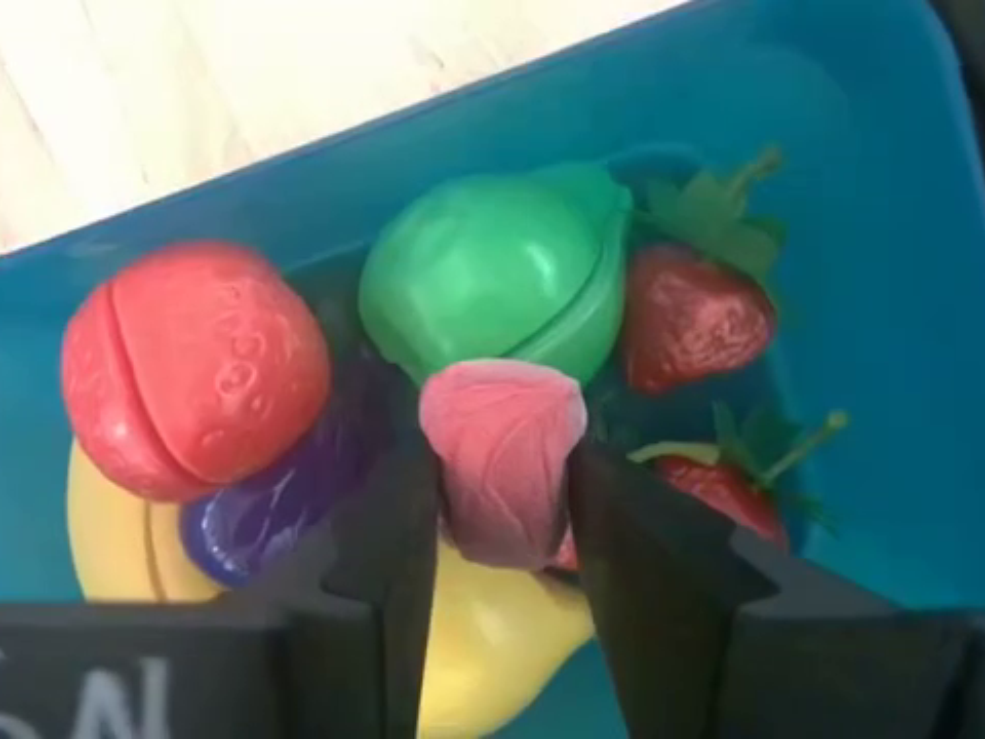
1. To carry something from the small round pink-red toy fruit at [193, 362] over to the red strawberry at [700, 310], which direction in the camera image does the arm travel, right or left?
Right.
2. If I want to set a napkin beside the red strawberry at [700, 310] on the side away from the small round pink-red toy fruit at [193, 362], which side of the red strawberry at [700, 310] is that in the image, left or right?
Right.
